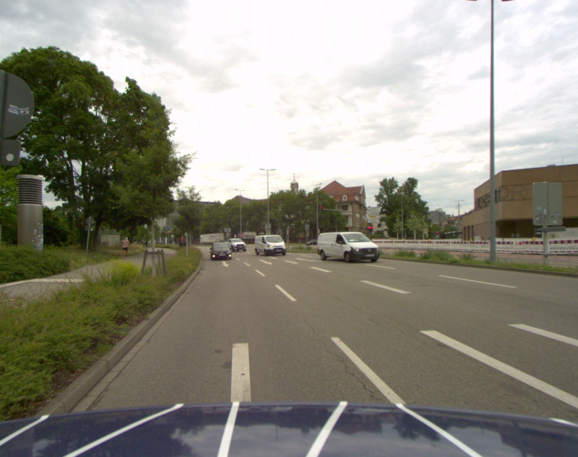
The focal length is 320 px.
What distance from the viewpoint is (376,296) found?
9225 mm

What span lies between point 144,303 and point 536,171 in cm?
3809

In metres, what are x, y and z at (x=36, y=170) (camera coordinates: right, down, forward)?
(-25.55, -5.98, 28.59)

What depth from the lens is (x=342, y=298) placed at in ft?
29.6

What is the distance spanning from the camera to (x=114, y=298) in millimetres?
5901

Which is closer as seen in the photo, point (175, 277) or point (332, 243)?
point (175, 277)

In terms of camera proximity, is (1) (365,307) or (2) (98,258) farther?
(2) (98,258)

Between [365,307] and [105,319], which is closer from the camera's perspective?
[105,319]

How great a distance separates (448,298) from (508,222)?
34055 millimetres

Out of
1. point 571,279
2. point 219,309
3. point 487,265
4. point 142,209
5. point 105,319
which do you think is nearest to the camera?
point 105,319

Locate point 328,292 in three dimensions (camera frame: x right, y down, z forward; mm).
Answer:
(1097, 1965, 10027)

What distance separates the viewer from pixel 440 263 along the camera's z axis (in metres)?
17.6

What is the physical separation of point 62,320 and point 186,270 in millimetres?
9615

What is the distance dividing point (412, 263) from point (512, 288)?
903cm

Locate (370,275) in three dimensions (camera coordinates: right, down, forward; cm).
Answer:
(326, 199, 1413)

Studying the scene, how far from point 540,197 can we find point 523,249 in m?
24.3

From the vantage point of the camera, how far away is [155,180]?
967 cm

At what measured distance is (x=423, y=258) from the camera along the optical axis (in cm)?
1898

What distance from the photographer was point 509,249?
114 ft

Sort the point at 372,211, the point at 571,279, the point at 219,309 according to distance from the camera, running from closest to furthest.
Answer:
the point at 219,309 < the point at 571,279 < the point at 372,211

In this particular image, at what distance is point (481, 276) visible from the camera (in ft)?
43.0

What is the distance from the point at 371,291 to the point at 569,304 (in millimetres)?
4165

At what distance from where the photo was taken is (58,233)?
33809mm
